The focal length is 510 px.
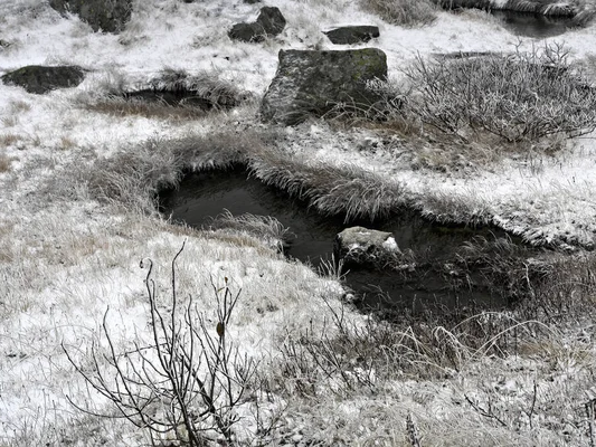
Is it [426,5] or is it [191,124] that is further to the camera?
[426,5]

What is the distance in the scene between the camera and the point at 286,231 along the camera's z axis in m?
8.10

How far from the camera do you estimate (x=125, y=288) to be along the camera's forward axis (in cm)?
575

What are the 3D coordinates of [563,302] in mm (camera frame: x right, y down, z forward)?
(2436, 725, 4728)

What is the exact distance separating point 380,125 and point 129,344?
23.5ft

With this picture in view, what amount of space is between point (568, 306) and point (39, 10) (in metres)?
16.9

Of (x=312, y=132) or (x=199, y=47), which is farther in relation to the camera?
(x=199, y=47)

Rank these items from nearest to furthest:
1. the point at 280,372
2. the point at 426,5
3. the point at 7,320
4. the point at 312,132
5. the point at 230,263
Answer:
the point at 280,372 < the point at 7,320 < the point at 230,263 < the point at 312,132 < the point at 426,5

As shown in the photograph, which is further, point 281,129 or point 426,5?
point 426,5

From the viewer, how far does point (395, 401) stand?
333 centimetres

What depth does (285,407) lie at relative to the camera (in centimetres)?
349

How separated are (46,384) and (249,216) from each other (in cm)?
452

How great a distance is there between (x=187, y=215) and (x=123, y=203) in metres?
1.09

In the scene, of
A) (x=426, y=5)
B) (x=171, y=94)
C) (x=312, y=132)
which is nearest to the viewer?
(x=312, y=132)

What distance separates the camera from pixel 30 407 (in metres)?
3.90

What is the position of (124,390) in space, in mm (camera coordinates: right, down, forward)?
(-1408, 1357, 4083)

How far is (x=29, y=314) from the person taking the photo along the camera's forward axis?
528 centimetres

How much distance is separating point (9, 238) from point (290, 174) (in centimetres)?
464

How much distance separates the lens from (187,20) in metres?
15.8

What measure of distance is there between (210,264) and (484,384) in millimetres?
3834

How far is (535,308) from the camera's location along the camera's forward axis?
489cm

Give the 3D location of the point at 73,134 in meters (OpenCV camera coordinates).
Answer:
(-4.89, -1.93, 10.91)

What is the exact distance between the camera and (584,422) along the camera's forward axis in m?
2.94
